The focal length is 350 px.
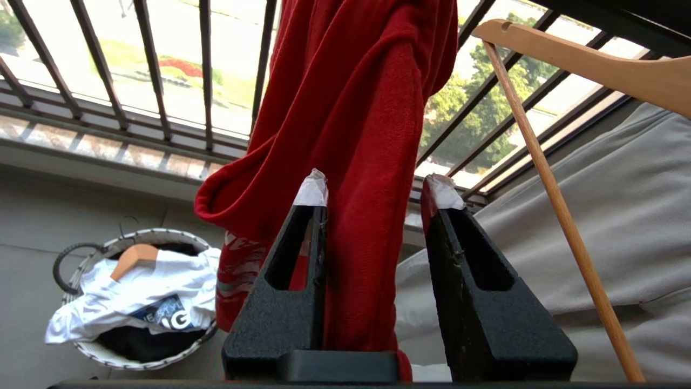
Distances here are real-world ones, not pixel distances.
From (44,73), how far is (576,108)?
1421mm

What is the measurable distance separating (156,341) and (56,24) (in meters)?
0.793

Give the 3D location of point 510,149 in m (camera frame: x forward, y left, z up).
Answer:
(1.038, -0.481, 0.132)

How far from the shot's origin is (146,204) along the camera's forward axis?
1.299 m

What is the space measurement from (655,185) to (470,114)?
0.618 m

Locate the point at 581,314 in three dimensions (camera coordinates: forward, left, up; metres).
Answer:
(0.411, -0.276, -0.142)

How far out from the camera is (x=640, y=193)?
0.374 m

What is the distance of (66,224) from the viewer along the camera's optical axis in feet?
3.906

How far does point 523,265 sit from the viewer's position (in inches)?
19.53

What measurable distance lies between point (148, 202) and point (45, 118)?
399 millimetres

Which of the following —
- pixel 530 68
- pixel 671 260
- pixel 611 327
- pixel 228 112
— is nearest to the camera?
pixel 611 327

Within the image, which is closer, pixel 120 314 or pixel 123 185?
pixel 120 314

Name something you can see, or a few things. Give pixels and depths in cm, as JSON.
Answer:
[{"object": "pale garment", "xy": [594, 215], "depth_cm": 41.4}, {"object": "laundry basket", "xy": [156, 235], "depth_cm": 96.4}, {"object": "white T-shirt", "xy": [141, 296], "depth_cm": 85.9}]

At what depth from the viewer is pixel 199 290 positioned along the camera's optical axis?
903 mm

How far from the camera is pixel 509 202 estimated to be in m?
0.551

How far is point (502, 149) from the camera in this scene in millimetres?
1050

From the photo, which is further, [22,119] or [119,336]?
[22,119]

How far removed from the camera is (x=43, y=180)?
48.37 inches
